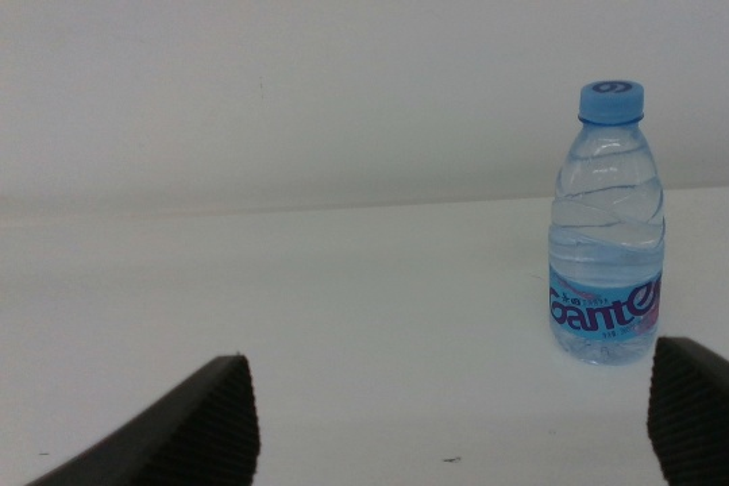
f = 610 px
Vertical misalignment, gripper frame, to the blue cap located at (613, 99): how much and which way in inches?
up 1.4 inches
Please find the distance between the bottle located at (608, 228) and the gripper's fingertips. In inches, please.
about 9.1 inches
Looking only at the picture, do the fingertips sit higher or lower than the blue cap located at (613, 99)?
lower
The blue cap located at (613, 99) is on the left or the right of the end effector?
right
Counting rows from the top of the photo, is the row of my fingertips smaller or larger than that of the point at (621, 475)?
smaller
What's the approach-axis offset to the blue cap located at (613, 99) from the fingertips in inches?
about 8.3 inches
